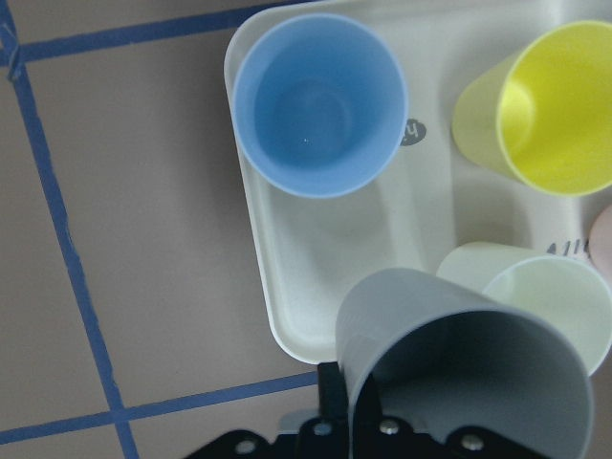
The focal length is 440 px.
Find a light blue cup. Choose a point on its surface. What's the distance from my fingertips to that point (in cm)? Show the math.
Where the fingertips would meet: pixel (343, 390), depth ≈ 16.0 cm
Light blue cup: pixel (320, 106), depth ≈ 28.5 cm
Ahead = object depth - fingertip depth = 28.5 - 16.0 = 12.5 cm
Right of the fingertips ≈ -0.5 cm
Down from the fingertips ≈ -13.8 cm
Total distance = √(ahead² + right² + down²) = √(12.5² + (-0.5)² + (-13.8)²) = 18.6 cm
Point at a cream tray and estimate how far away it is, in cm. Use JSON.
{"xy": [316, 269], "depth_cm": 31.1}
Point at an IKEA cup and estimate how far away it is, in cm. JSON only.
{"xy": [469, 367], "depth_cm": 19.8}
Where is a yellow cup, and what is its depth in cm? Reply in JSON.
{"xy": [545, 109], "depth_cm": 28.6}
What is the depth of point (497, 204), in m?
0.304
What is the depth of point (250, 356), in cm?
32.4
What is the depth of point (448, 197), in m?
0.303
